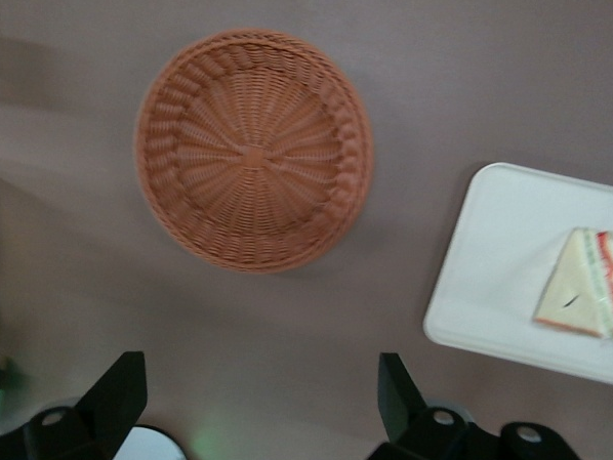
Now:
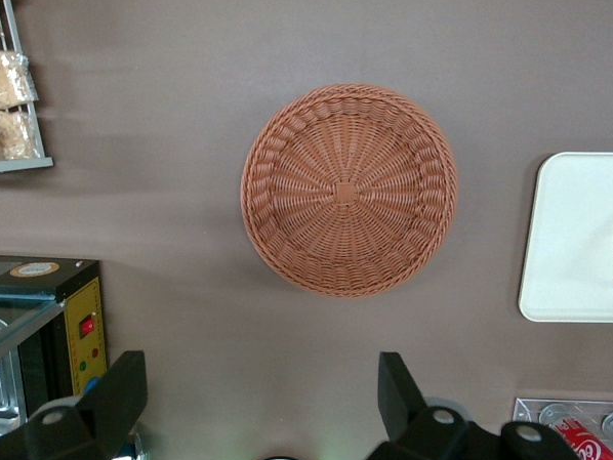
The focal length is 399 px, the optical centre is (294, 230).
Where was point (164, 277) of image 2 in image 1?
[55, 208]
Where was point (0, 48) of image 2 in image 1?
out of view
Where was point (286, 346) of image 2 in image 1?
[172, 311]
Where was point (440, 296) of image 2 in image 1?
[342, 293]
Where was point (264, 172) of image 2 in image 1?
[170, 114]
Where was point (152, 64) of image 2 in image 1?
out of view
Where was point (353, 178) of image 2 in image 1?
[264, 142]
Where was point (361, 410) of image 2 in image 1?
[240, 396]
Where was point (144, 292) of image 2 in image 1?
[31, 220]
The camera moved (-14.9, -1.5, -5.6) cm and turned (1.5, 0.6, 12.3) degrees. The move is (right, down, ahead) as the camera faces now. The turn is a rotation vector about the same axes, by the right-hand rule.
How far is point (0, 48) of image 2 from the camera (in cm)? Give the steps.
In image 1: out of view, so can't triangulate
Depth ≈ 53.9 cm
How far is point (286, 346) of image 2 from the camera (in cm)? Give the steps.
In image 1: (172, 311)
Lens distortion: small
Corrected for the turn = (172, 311) rotated by (-1.5, -0.6, -12.3) degrees = (188, 347)
Shift in x = 188 - 286 = -98 px
Pixels from centre = 188 - 294 = -106 px
Depth = (focal length · move right - pixels from centre · move ahead) / shift = (399 · (-14.9) - (-106) · (-5.6)) / (-98) = (-5945.1 - 593.6) / (-98) = -6538.7 / (-98) = 66.7 cm
